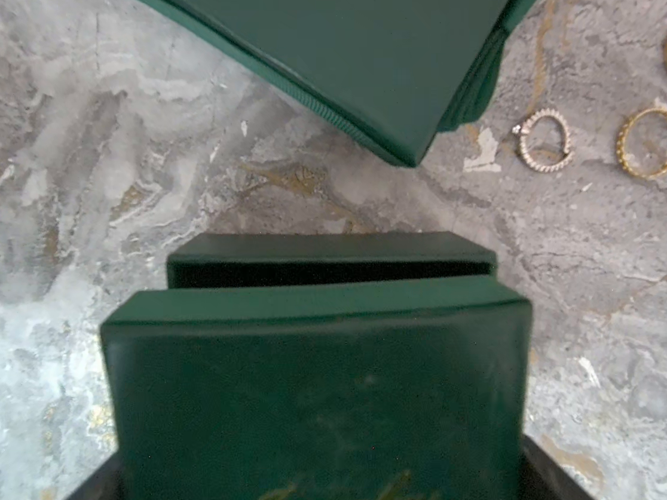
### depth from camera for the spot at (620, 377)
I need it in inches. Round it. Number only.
6

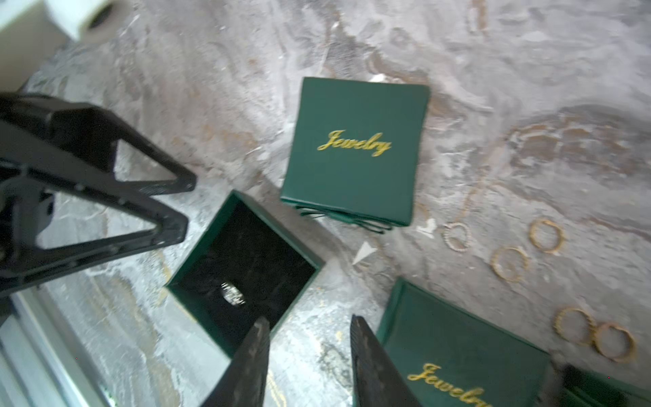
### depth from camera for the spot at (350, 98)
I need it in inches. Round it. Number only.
6

